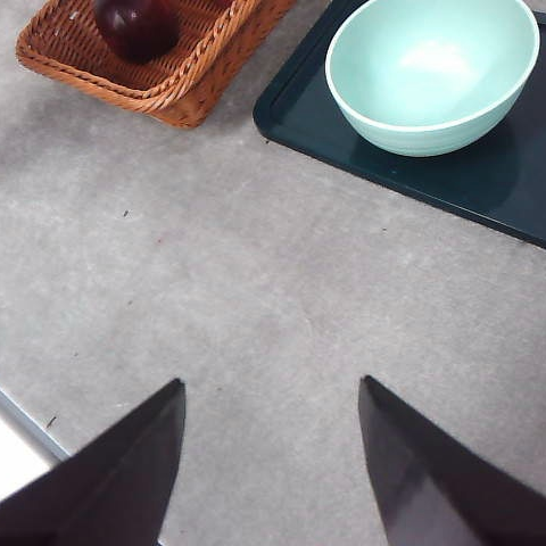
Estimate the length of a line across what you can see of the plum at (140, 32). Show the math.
Real size: about 6.5 cm
Endpoints: (99, 32), (179, 32)
Apparent size = 179 - 99 = 80 px
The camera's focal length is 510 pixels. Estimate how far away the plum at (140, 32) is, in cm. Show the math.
Distance = focal length * real size / apparent size = 510 * 6.5 / 80 = 41.4 cm
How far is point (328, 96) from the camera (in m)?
0.387
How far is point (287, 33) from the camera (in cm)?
42.9
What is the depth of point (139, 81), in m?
0.441
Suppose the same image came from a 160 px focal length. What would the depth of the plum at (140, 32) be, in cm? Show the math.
Distance = focal length * real size / apparent size = 160 * 6.5 / 80 = 13.0 cm
